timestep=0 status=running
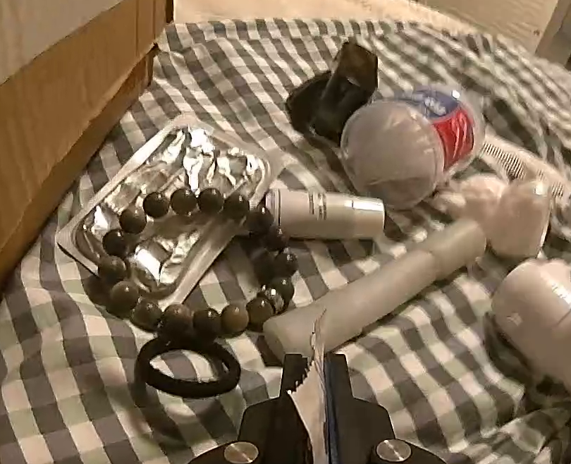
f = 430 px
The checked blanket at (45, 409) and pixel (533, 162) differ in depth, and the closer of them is the checked blanket at (45, 409).
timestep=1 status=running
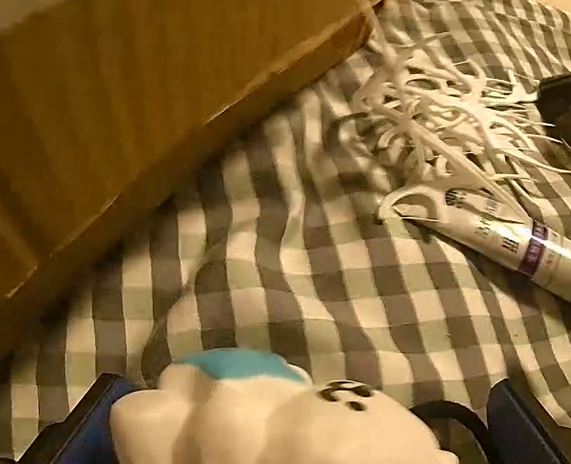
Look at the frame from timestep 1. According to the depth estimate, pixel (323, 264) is 0.141 meters from the camera.
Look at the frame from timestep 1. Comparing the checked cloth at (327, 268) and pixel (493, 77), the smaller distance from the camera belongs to the checked cloth at (327, 268).
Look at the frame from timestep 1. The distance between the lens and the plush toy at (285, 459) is 0.070 meters.
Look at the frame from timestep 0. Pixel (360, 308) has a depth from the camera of 0.180 meters.
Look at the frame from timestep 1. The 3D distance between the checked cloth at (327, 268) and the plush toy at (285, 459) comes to 0.077 meters.
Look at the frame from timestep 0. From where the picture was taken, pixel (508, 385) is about 0.169 meters away.
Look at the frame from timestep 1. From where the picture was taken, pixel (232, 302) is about 0.119 meters away.
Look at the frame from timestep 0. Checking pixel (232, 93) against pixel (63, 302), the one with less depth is pixel (63, 302).
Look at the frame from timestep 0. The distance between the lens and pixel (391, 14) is 0.450 meters.
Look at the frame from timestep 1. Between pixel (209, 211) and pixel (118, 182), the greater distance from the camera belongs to pixel (209, 211).
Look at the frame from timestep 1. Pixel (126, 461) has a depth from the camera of 0.081 meters.
